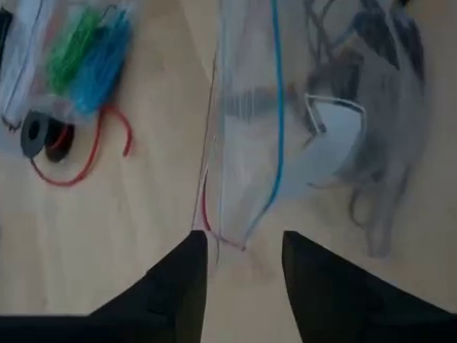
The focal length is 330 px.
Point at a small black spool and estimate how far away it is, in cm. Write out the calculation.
Location: (43, 129)
Opposite edges: (21, 130), (69, 148)
Apparent size = sqrt((69 - 21)^2 + (148 - 130)^2) = 51 px
Physical size: about 6.4 cm
Depth = focal length * physical size / apparent size = 330 * 6.4 / 51 = 41.4 cm
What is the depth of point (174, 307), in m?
0.06
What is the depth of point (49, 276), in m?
0.41
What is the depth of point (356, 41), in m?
0.22
